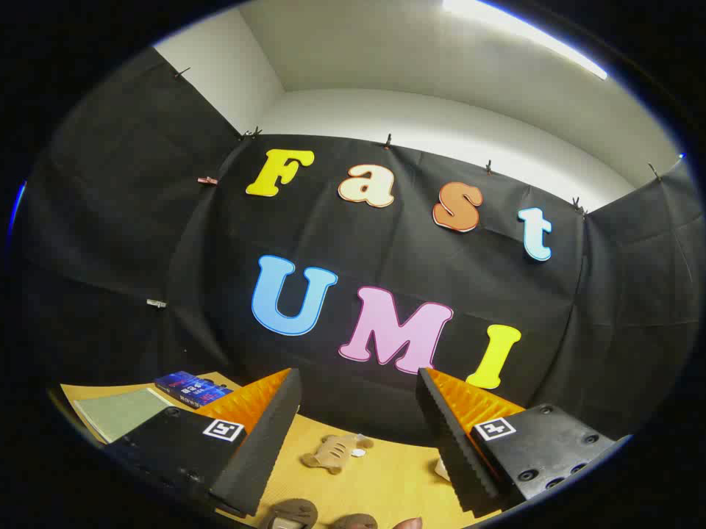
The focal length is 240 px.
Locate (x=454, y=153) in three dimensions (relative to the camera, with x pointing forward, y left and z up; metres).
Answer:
(1.021, -0.504, 0.654)

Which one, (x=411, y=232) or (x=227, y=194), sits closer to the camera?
(x=411, y=232)

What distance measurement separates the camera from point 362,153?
103.8 cm

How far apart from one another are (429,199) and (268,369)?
1.019m

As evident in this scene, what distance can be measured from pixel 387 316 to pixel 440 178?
69.2 cm

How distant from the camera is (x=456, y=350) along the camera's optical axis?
74.9cm

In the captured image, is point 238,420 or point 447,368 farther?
point 447,368

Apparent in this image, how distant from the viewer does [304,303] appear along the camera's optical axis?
88.2cm

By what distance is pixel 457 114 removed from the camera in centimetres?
110.0

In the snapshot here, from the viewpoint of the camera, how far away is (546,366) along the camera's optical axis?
64.1cm

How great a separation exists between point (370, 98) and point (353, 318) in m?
1.577

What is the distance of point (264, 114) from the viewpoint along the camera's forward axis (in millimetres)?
1439

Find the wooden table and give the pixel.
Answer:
(394, 477)

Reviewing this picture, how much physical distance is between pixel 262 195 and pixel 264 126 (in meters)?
0.841

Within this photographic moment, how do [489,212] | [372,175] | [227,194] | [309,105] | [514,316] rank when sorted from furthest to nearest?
[309,105] > [227,194] > [372,175] > [489,212] > [514,316]

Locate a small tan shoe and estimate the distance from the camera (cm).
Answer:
(335,452), 45.2 cm

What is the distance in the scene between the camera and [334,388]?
0.769 m

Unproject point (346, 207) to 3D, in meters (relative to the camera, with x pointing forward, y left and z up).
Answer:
(0.963, 0.027, 0.267)

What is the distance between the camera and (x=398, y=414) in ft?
2.276
